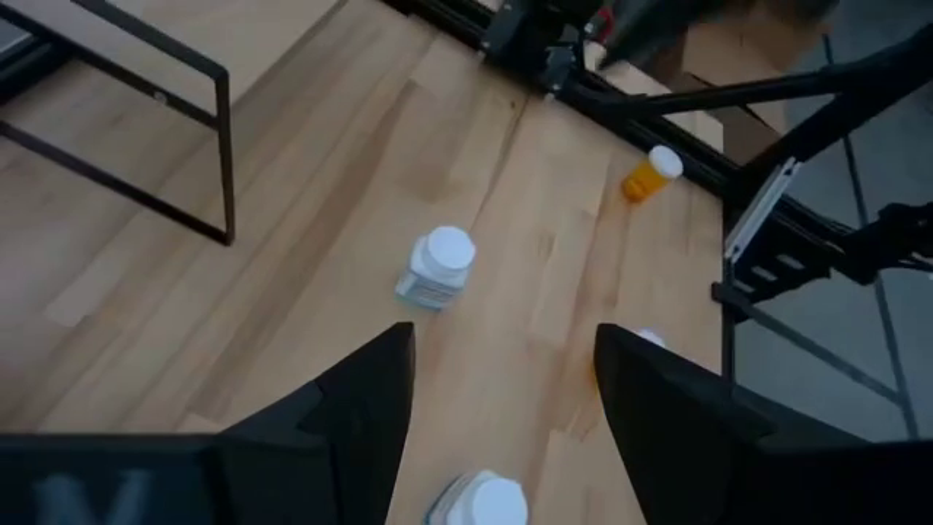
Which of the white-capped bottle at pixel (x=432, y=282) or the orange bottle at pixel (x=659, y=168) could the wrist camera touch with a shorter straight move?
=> The white-capped bottle
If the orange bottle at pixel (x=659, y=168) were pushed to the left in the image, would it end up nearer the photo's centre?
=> Yes
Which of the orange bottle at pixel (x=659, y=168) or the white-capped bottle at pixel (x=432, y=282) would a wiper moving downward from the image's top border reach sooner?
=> The orange bottle
